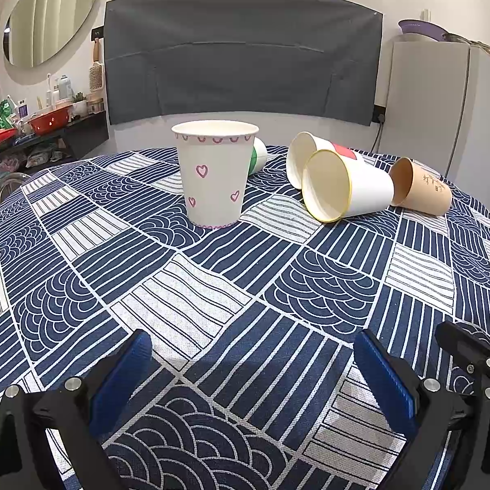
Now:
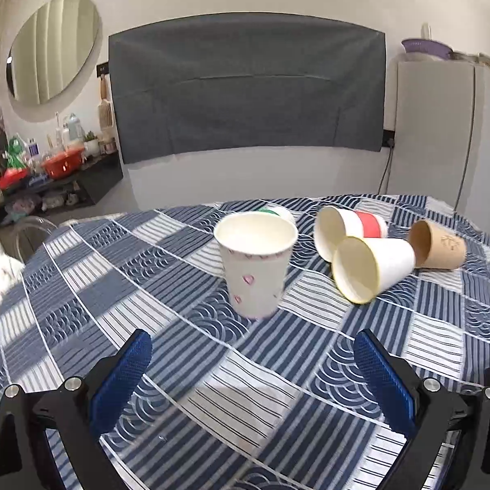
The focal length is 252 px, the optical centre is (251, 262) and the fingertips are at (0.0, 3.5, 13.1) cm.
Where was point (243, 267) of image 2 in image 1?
[196, 155]
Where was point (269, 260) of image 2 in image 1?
[223, 143]
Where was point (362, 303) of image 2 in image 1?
[333, 221]
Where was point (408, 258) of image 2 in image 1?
[387, 188]
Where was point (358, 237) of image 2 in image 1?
[330, 150]
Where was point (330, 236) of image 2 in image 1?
[301, 160]
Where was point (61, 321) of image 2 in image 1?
[19, 240]
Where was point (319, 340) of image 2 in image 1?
[282, 251]
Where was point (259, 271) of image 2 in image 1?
[213, 161]
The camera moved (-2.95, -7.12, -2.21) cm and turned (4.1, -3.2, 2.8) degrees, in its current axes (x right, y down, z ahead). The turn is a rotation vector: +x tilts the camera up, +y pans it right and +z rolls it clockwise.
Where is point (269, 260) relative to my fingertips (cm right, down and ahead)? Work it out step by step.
Match in image 1: (223, 143)
Lens distortion: too large to triangulate
Depth: about 20.0 cm
Right of the camera = (x - centre x) * depth / focal length = (269 - 251) * 20.0 / 252 = 1.4 cm
Down from the camera = (y - centre y) * depth / focal length = (260 - 262) * 20.0 / 252 = -0.2 cm
Offset = (right, down, depth) - fingertips = (1.4, -0.2, 20.0) - (0.0, 3.5, 13.1) = (1.4, -3.7, 6.9) cm
Would the fingertips close on that exact spot? no
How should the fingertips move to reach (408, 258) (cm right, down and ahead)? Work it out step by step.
Match in image 1: (387, 188)
Lens distortion: too large to triangulate
Depth: about 25.8 cm
Right of the camera: about 18.8 cm
Down from the camera: about -0.5 cm
Offset = (right, down, depth) - fingertips = (18.8, -0.5, 25.8) - (0.0, 3.5, 13.1) = (18.8, -4.0, 12.7) cm
Would the fingertips close on that exact spot? no
